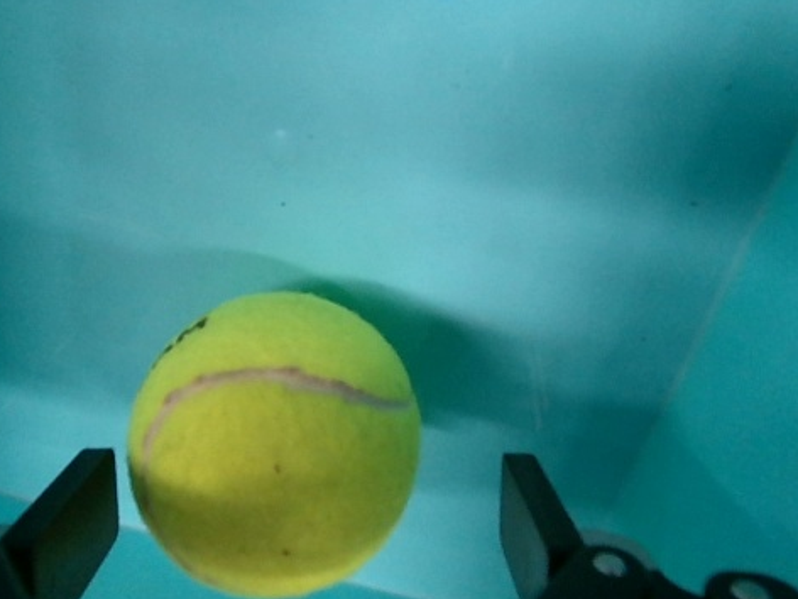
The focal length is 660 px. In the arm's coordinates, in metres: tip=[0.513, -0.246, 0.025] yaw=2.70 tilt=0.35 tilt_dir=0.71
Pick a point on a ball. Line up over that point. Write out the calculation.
Ball: at (273, 464)
Going straight down, the gripper lands at: (314, 467)
Gap right in the image ≈ -0.002 m
Gap up in the image ≈ 0.026 m
Image right, in the arm's axes = (cos(yaw), sin(yaw)) = (cos(2.70), sin(2.70)) = (-0.904, 0.427)
Image up, in the arm's axes = (-sin(yaw), cos(yaw)) = (-0.427, -0.904)
Move = gap right · image right + gap up · image up = -0.002 · (-0.904, 0.427) + 0.026 · (-0.427, -0.904) = (-0.009, -0.024) m
Target = tip + move = (0.513, -0.246) + (-0.009, -0.024) = (0.504, -0.270) m
Length of the move = √((-0.009)² + (-0.024)²) = 0.026 m
Lined up before moving (within 0.02 m)? 0.026 ≥ 0.02, so no
